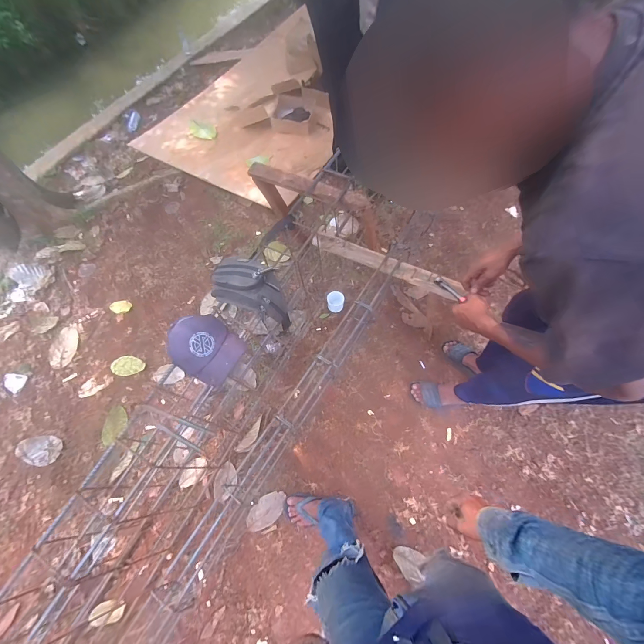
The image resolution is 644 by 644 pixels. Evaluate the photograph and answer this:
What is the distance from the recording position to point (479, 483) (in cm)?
117.8

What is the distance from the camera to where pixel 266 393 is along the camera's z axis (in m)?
1.300

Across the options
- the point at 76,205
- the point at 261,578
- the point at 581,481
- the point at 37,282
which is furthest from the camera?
the point at 76,205

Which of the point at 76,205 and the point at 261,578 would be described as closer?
the point at 261,578

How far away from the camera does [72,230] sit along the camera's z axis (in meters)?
1.799

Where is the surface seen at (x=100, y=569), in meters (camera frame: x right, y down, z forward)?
(-0.753, 0.842, 1.062)

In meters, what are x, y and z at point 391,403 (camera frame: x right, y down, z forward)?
(0.287, 0.337, 1.295)

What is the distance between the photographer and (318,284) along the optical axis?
1.507 m

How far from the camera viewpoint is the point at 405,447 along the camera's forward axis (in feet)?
4.012

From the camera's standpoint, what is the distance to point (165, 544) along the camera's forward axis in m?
1.085

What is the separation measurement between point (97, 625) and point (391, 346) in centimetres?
136.5

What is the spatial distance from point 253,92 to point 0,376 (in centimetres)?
221.7

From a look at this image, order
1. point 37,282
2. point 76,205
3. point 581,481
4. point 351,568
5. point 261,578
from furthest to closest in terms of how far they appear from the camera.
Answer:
1. point 76,205
2. point 37,282
3. point 581,481
4. point 261,578
5. point 351,568

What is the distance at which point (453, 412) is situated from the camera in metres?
1.267

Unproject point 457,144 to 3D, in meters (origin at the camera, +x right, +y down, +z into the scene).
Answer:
(0.686, -0.902, 1.581)

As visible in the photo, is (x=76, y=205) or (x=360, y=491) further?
(x=76, y=205)

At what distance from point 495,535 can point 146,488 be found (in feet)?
3.875

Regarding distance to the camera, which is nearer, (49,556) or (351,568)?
(351,568)

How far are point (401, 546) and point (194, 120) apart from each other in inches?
101.37

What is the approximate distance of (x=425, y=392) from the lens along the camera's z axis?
1.270 m

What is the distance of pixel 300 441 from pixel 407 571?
0.555 metres

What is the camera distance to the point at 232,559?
1073 millimetres

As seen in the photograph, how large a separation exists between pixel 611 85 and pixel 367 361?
45.48 inches
